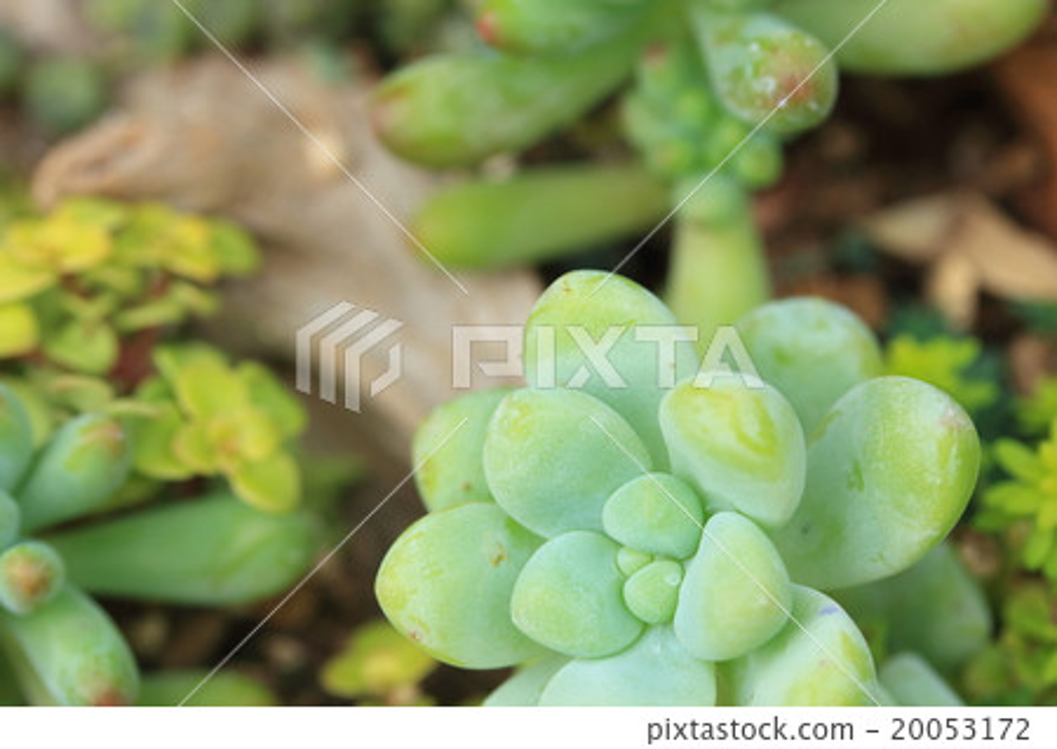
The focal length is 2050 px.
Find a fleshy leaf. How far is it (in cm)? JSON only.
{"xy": [882, 484], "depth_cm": 20.0}
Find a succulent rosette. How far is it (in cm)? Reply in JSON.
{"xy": [675, 508], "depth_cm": 19.7}
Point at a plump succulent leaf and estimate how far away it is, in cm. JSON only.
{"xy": [191, 552], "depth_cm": 24.2}
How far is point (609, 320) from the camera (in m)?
0.206
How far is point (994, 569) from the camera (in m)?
0.243
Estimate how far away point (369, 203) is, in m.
0.281
